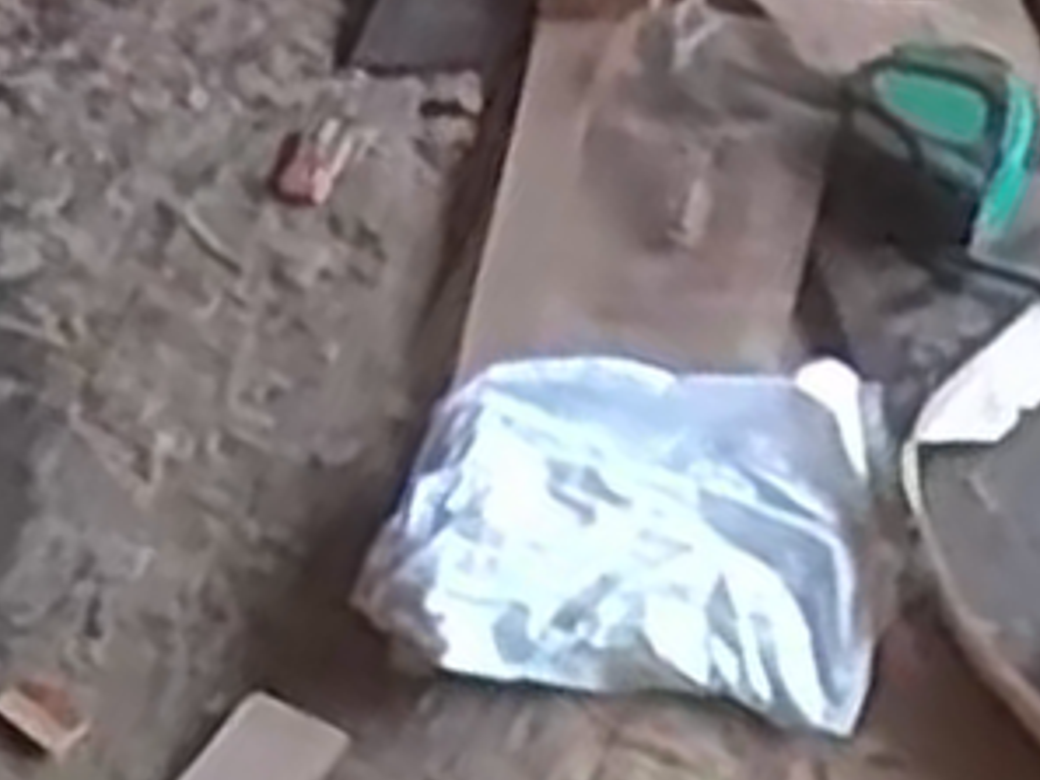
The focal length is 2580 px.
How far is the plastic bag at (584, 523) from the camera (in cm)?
83.9
